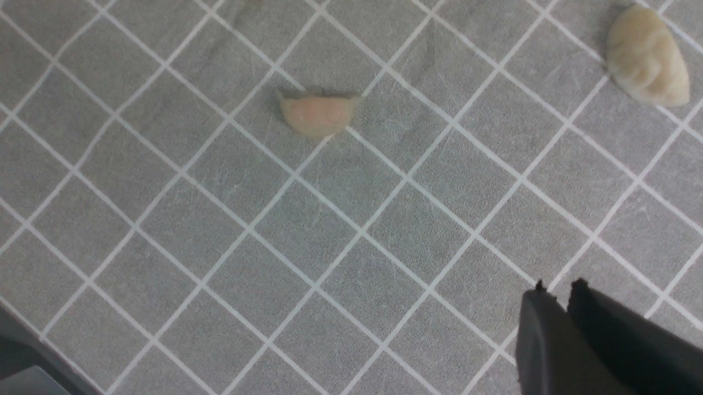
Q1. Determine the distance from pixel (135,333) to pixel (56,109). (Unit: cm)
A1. 13.3 cm.

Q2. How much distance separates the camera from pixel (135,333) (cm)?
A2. 27.3 cm.

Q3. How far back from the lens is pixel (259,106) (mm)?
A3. 279 mm.

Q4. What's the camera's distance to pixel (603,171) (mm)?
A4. 275 mm.

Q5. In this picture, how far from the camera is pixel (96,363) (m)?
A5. 0.272 m.

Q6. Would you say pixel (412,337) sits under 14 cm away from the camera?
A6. No.

